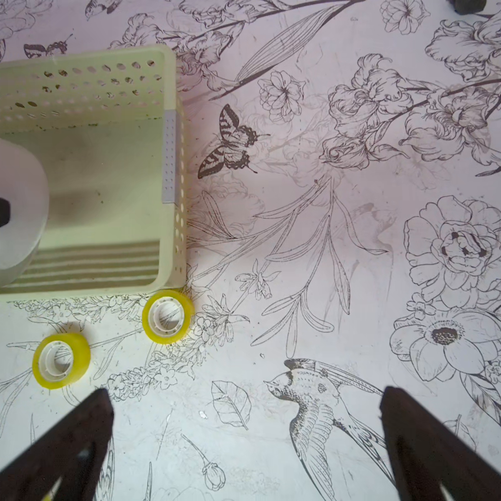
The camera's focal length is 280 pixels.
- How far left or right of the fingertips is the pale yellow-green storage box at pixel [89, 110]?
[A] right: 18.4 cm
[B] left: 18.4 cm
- [B]
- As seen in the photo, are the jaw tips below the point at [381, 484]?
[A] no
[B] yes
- [A]
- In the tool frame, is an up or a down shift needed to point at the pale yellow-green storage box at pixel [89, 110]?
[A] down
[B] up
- [B]
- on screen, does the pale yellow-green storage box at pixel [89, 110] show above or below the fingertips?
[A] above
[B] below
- [A]
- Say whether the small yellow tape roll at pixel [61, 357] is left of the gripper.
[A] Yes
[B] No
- [A]
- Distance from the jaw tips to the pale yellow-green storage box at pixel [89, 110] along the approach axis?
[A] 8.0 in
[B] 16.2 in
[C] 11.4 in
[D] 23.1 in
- [C]
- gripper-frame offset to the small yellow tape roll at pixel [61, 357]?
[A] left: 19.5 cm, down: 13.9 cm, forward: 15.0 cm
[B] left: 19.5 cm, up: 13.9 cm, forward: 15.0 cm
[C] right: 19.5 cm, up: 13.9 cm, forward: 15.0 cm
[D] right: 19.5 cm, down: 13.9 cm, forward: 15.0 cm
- [A]
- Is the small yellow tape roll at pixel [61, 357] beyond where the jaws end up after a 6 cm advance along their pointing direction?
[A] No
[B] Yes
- [B]
